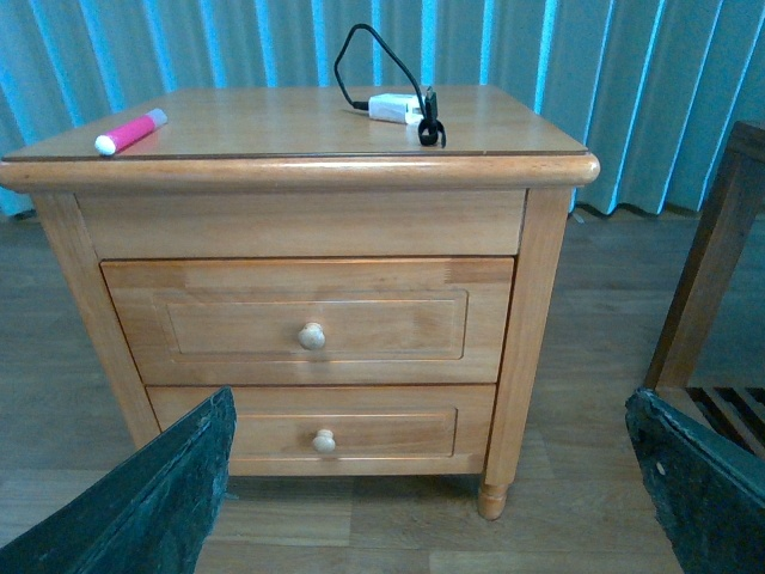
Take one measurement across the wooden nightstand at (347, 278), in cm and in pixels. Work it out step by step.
Real size ≈ 45.4 cm
Opposite edges: (44, 226), (547, 313)
Size in pixels = √((547 − 44)² + (313 − 226)²) = 510 px
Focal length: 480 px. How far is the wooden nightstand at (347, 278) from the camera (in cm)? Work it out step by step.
Distance from the camera = focal length × real size / size in pixels = 480 × 45.4 / 510 = 42.7 cm
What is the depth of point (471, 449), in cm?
55.3
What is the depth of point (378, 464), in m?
0.57
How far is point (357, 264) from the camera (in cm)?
42.0
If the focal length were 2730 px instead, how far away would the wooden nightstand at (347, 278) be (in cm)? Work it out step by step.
Distance from the camera = focal length × real size / size in pixels = 2730 × 45.4 / 510 = 243.0 cm
